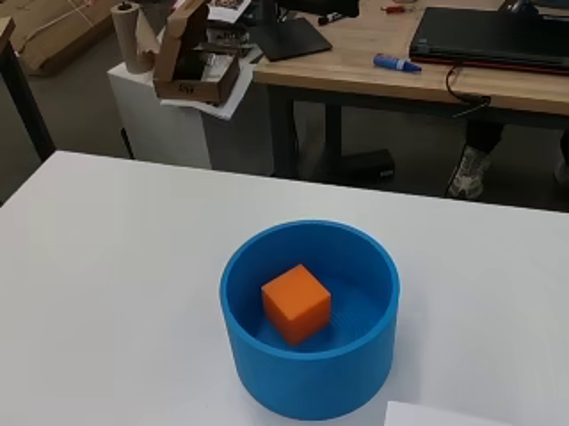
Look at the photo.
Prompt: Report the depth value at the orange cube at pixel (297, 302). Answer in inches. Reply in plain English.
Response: 21.3 inches.

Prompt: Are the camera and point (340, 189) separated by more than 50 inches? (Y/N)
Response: N.

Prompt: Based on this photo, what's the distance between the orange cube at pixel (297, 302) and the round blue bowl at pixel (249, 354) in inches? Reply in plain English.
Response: About 3.7 inches.

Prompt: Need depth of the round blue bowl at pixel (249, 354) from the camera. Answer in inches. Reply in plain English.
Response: 18.3 inches or so.

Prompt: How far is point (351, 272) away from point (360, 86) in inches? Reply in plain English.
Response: Looks like 27.8 inches.

